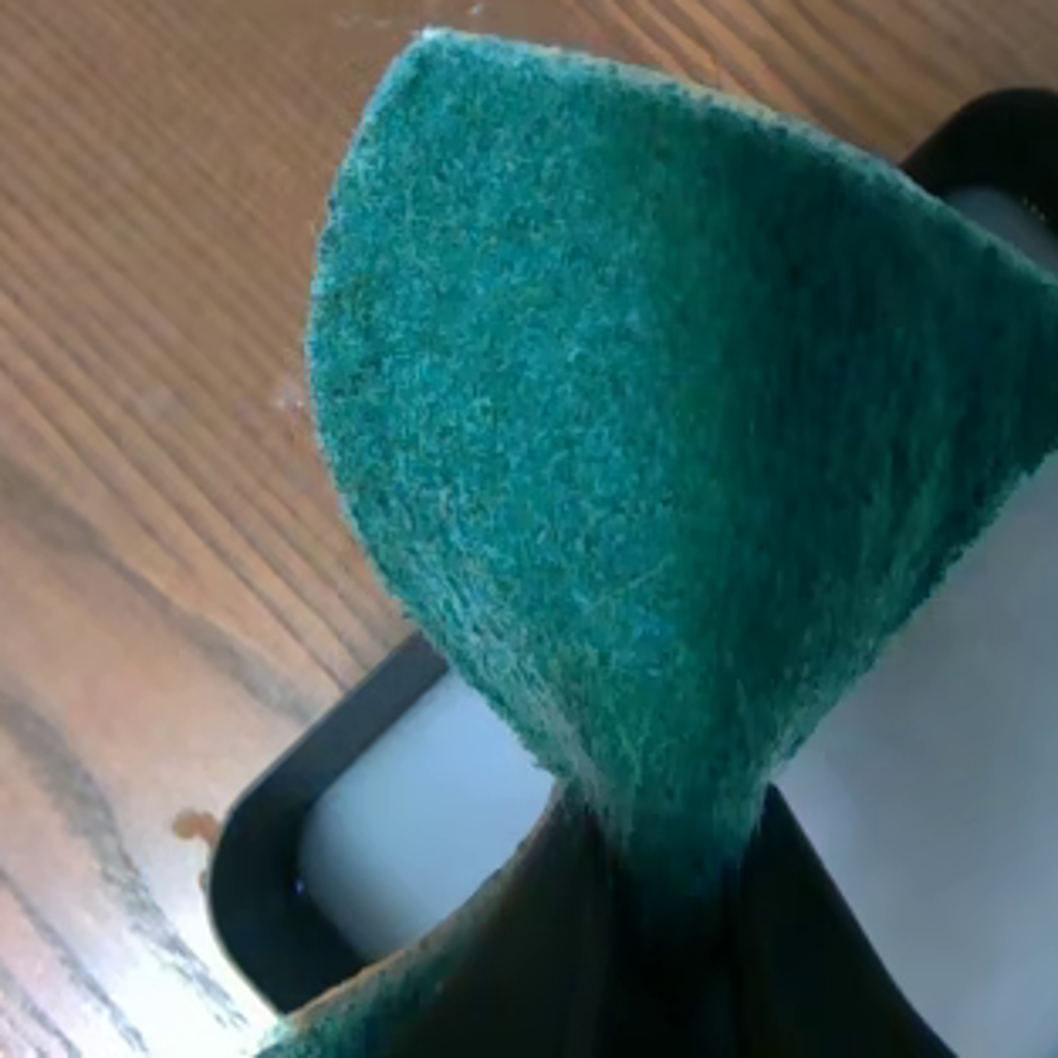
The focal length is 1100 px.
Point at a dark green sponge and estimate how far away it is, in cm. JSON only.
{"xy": [704, 380], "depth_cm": 7.8}
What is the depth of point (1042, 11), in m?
0.31
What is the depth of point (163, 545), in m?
0.27
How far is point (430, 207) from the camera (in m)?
0.08
